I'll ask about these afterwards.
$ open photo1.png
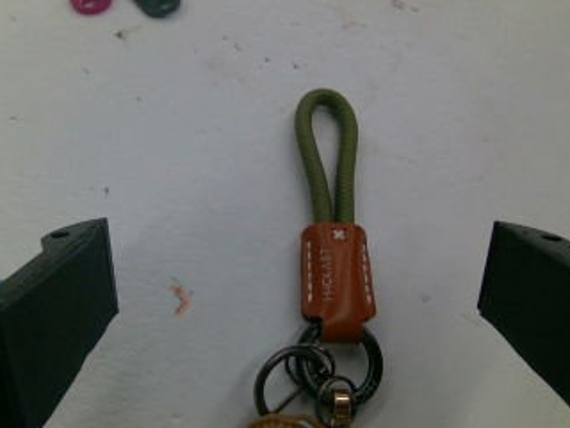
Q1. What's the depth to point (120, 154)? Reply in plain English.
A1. The depth of point (120, 154) is 0.155 m.

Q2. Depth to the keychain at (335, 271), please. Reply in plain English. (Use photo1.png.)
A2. The keychain at (335, 271) appears at a camera distance of 0.128 m.

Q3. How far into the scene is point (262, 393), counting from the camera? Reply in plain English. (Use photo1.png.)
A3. From where the picture was taken, point (262, 393) is about 0.113 m away.

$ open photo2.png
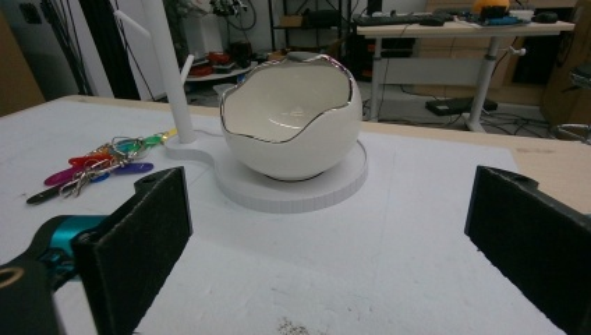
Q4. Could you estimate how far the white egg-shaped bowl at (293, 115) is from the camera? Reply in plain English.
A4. The range from the camera to the white egg-shaped bowl at (293, 115) is 0.319 m.

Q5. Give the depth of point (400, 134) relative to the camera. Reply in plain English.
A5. Point (400, 134) appears at a camera distance of 0.423 m.

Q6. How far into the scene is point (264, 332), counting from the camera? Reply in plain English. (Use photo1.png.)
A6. The scene depth at point (264, 332) is 0.130 m.

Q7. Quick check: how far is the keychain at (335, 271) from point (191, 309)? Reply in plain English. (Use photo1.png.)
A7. As the crow flies, the keychain at (335, 271) to point (191, 309) is 0.051 m.

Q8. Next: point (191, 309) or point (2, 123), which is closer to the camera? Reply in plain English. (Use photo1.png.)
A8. When point (191, 309) and point (2, 123) are compared by distance to the camera, the closer is point (191, 309).

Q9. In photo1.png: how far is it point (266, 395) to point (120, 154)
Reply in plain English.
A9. The estimated distance from point (120, 154) to point (266, 395) is 0.108 m.

